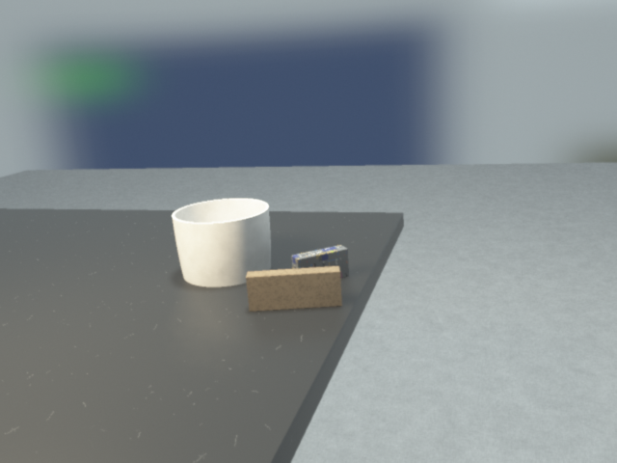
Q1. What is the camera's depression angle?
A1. ~17 degrees

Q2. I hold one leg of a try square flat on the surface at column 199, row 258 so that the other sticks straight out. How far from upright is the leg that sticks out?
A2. ~87 degrees

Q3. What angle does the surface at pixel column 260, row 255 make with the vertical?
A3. ~4 degrees

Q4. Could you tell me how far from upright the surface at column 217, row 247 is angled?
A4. ~2 degrees

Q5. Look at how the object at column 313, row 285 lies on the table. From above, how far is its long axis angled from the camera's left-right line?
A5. ~0 degrees

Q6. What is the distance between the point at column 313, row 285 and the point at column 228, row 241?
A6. ~14.7 centimetres

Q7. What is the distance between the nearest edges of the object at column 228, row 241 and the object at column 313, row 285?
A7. ~7.6 centimetres

